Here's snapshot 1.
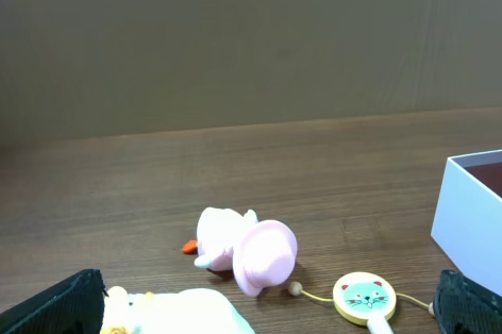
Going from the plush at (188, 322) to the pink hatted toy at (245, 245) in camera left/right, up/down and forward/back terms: 0.029 m to the right, 0.031 m up and 0.070 m forward.
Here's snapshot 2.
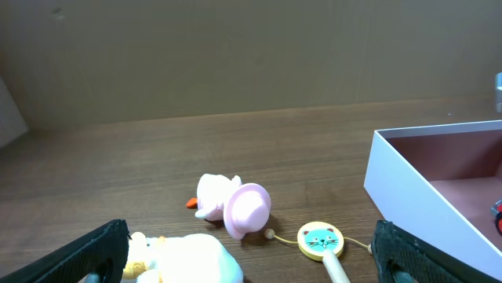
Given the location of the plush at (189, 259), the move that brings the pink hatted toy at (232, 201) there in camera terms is 0.031 m to the left, 0.032 m down and 0.070 m back.
